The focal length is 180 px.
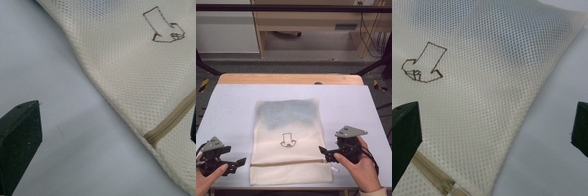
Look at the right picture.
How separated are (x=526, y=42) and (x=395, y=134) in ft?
0.631

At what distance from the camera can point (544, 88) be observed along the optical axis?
0.219 m

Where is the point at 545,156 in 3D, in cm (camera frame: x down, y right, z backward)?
(5.8, 5.5, -17.7)

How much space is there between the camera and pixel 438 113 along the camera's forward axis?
196 mm

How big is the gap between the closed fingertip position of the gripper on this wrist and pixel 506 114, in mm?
84

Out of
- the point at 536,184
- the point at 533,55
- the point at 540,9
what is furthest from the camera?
the point at 540,9

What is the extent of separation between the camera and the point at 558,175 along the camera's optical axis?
6.62 inches

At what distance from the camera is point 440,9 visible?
260mm

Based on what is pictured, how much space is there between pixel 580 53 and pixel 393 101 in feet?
0.824

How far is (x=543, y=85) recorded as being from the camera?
222mm

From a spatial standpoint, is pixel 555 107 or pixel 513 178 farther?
pixel 555 107

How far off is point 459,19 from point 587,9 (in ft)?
0.732

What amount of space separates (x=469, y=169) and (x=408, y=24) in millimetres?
228

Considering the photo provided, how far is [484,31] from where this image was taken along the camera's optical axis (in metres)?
0.238

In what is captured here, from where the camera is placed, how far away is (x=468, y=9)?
25.4 cm

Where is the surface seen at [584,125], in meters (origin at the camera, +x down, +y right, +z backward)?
(0.014, 0.047, -0.091)

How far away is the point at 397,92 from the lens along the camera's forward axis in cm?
20.7

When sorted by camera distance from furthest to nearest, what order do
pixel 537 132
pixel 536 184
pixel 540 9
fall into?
pixel 540 9, pixel 537 132, pixel 536 184

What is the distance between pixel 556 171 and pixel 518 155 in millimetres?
37

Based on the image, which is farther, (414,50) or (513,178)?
(414,50)

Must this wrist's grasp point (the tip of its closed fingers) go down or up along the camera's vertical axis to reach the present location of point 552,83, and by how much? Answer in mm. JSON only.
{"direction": "up", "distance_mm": 24}

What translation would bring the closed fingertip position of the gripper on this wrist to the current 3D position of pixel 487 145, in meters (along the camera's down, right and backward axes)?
(0.041, -0.006, -0.067)

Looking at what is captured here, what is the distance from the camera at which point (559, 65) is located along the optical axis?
0.241 m

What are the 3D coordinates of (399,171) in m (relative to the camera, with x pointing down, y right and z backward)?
(0.032, -0.039, -0.074)

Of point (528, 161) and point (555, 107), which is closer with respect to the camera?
point (528, 161)

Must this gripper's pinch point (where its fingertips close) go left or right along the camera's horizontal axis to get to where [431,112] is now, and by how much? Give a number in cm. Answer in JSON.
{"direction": "left", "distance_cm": 6.9}
